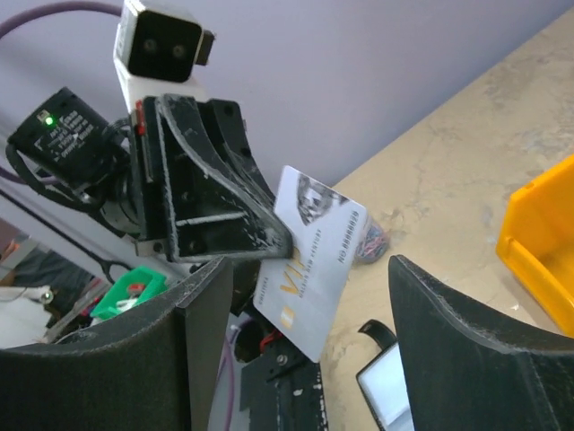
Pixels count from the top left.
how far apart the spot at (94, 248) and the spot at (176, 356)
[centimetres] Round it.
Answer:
100 centimetres
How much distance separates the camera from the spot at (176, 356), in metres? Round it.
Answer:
0.09 metres
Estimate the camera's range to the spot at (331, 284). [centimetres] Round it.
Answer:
18 centimetres
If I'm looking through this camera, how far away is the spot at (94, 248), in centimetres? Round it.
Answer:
99 centimetres
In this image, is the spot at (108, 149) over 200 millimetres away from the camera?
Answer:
yes
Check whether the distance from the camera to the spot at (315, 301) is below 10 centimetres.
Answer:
no
